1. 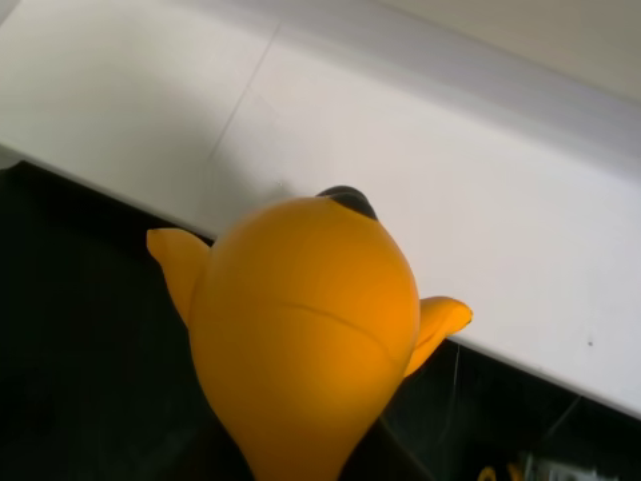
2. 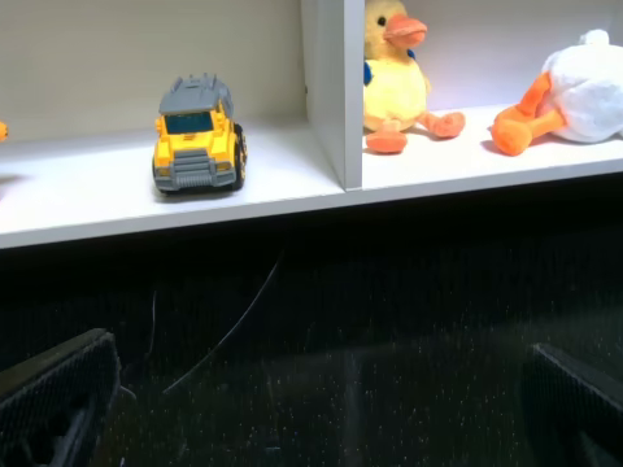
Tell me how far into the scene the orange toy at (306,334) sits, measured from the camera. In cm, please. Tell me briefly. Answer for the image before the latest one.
I'd estimate 6.8cm.
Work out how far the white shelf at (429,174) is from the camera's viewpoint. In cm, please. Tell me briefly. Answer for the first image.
26.8cm, roughly.
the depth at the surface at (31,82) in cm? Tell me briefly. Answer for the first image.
It's about 23.9cm away.
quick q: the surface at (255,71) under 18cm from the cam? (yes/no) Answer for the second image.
no
